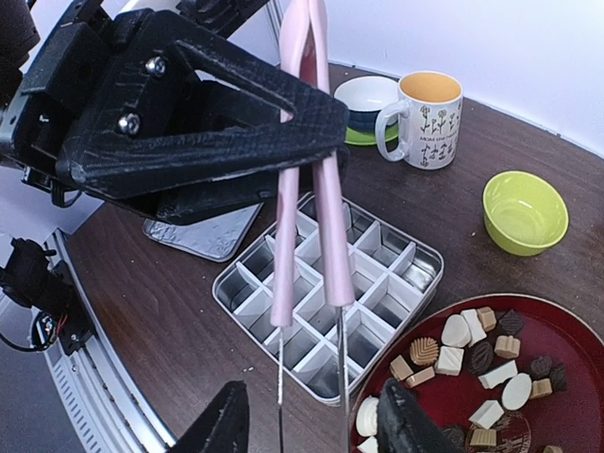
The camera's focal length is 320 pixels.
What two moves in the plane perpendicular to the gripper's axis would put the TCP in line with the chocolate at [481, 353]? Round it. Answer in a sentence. The in-plane displacement from the gripper axis to the chocolate at [481, 353] amounts to 7 in to the right and 5 in down.
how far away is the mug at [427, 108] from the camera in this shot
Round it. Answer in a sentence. From the viewpoint of this photo, the mug at [427, 108] is 14 in away.
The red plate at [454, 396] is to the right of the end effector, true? yes
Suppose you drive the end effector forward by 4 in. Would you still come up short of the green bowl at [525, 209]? yes
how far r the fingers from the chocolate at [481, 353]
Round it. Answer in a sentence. From the end effector fingertips to the chocolate at [481, 353] it is 10 in.
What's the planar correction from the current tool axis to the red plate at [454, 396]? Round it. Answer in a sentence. The in-plane displacement from the gripper axis to the red plate at [454, 396] amounts to 6 in to the right and 7 in down.
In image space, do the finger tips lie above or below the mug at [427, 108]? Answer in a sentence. The finger tips appear below the mug at [427, 108] in the frame.
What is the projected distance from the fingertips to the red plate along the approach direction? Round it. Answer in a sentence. The approach-axis offset between the TCP and the red plate is 4 in.
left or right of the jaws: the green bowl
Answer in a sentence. Compared with the jaws, the green bowl is off to the right.
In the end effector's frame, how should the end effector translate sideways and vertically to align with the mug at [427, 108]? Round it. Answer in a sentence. In the gripper's frame, pointing the fingers straight at the mug at [427, 108] calls for a shift of 6 in to the right and 3 in up.
